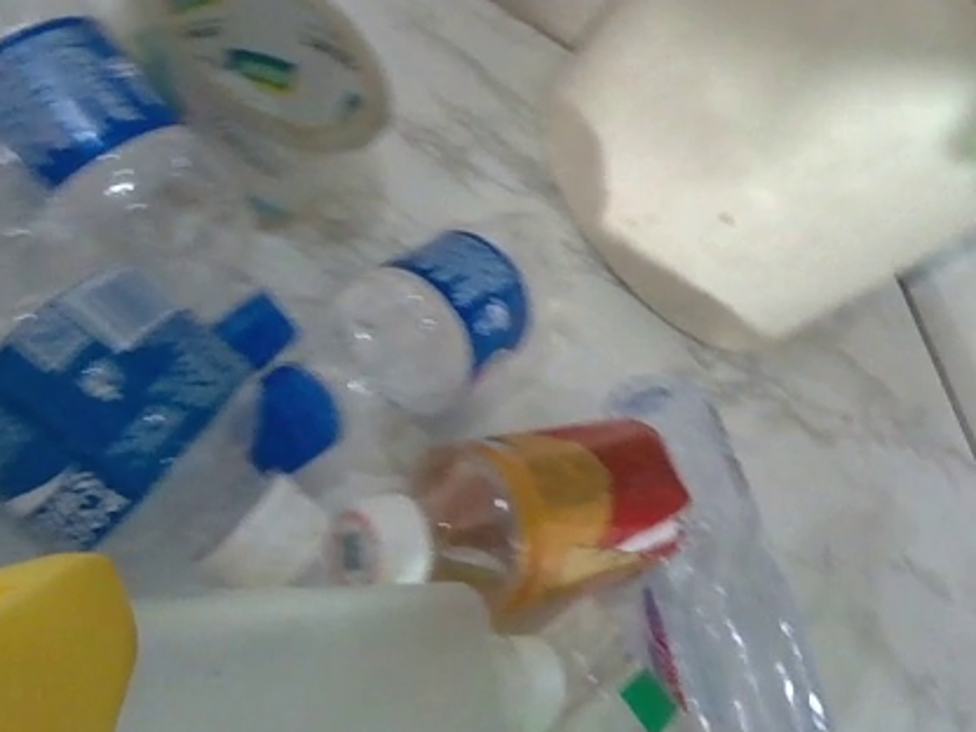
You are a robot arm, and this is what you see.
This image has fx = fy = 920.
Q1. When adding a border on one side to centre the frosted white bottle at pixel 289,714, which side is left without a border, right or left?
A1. right

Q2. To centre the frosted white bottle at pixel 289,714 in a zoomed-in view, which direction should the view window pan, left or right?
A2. left

